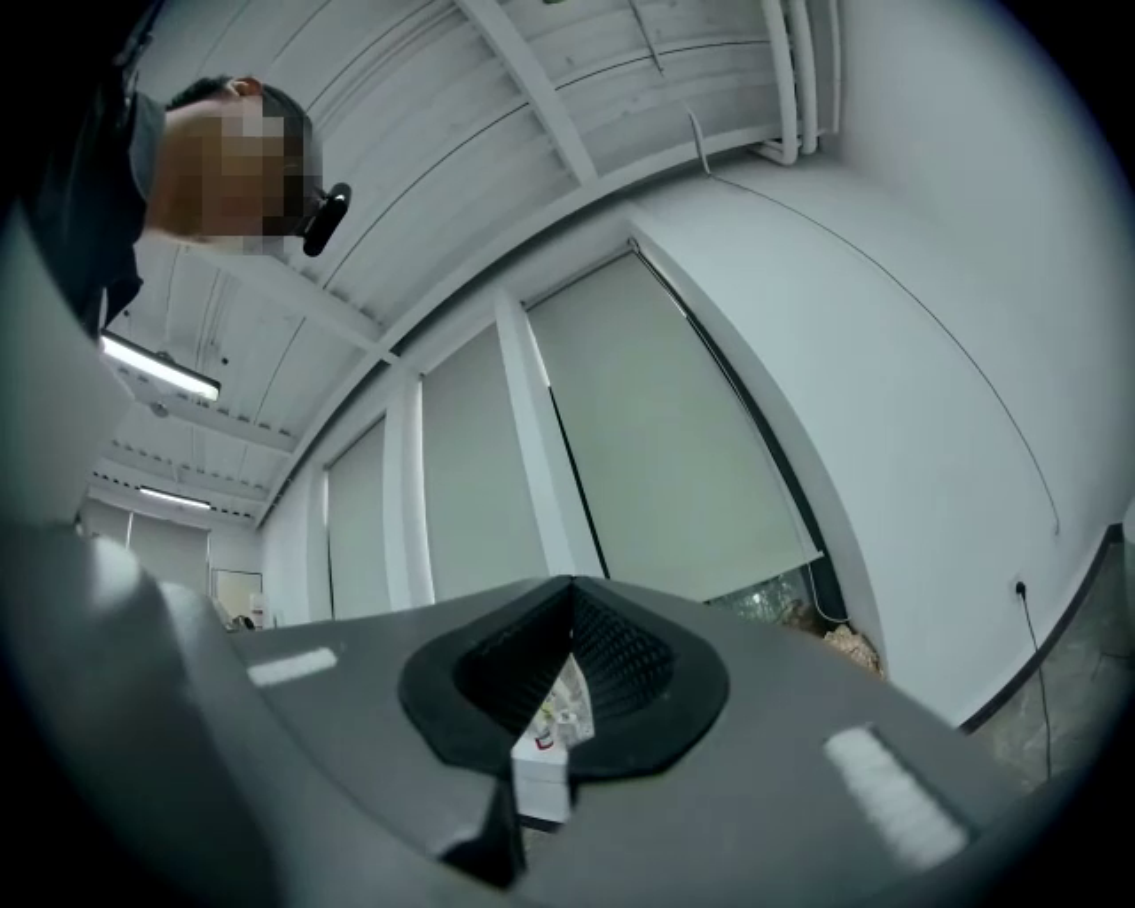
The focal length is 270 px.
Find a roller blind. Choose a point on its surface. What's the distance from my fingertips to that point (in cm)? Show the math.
Where the fingertips would meet: at (559, 577), depth ~ 10.7 cm
Roller blind: at (696, 515), depth ~ 87.1 cm
Ahead = object depth - fingertip depth = 87.1 - 10.7 = 76.4 cm
Right of the fingertips ~ 42.3 cm
Down from the fingertips ~ 16.7 cm
Total distance = sqrt(ahead**2 + right**2 + down**2) = sqrt(76.4**2 + 42.3**2 + 16.7**2) = 88.9 cm
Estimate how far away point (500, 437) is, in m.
1.193
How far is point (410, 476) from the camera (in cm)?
130.6
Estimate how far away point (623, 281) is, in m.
1.227
